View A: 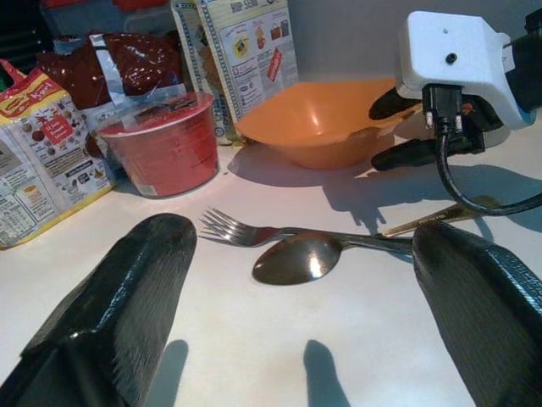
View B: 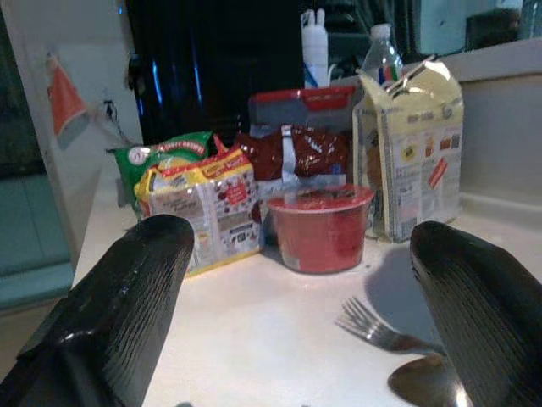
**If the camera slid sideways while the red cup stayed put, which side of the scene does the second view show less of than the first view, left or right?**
right

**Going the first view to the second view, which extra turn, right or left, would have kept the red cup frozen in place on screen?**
right

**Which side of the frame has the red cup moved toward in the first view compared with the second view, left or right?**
left

